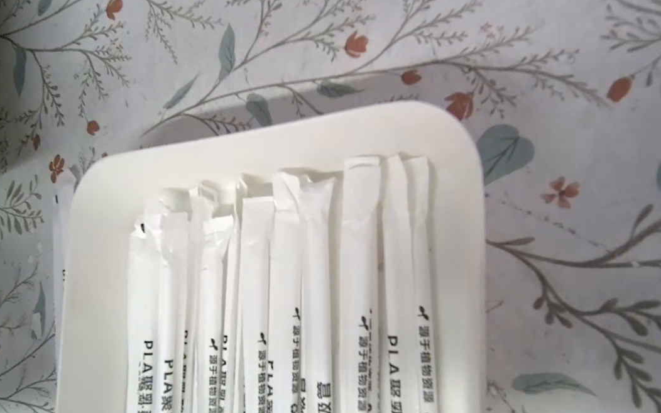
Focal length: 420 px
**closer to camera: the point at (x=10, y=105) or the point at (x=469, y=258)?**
point at (x=469, y=258)

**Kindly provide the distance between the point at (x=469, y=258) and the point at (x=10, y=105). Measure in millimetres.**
336

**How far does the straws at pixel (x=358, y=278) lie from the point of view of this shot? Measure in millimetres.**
178

